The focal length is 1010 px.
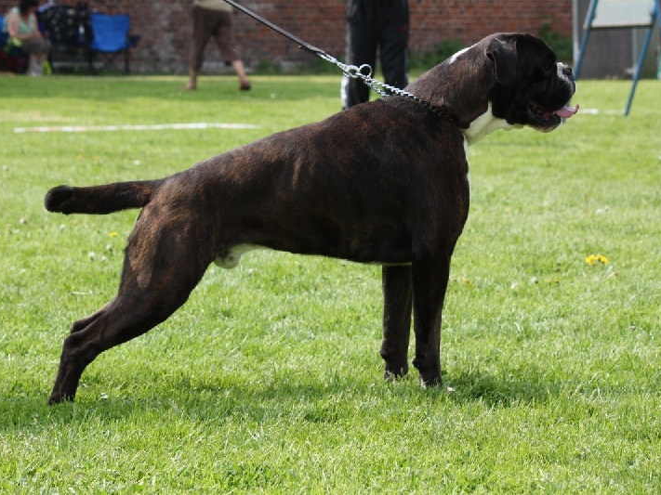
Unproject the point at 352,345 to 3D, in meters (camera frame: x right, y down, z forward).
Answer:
(0.11, 0.48, 4.91)

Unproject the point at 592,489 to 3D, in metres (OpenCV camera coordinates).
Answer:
(0.85, 0.79, 3.28)

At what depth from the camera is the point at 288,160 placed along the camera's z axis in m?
4.02

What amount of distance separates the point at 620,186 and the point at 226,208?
237 inches

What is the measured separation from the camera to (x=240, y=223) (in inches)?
155

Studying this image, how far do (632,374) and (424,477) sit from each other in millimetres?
1501

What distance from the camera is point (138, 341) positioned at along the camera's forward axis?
4958mm

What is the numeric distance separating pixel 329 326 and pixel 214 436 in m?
1.64

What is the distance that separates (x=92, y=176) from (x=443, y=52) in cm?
1784

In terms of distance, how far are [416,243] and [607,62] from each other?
21163mm

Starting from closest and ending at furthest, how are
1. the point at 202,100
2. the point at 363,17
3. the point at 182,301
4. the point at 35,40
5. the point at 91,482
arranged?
1. the point at 91,482
2. the point at 182,301
3. the point at 363,17
4. the point at 202,100
5. the point at 35,40

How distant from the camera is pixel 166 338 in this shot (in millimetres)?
4978

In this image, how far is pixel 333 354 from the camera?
4.78 metres

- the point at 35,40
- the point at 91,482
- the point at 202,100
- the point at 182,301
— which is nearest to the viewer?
the point at 91,482

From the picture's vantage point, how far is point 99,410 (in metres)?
3.94

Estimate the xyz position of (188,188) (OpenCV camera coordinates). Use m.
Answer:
(-0.56, -0.23, 3.93)

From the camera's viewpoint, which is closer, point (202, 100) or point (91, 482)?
point (91, 482)

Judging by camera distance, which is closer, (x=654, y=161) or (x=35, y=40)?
(x=654, y=161)

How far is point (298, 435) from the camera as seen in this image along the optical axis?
12.2 ft

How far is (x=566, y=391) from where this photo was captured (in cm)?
423

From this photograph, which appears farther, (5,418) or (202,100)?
(202,100)

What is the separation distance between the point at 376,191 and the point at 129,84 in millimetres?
17178

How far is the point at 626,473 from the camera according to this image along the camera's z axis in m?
3.41
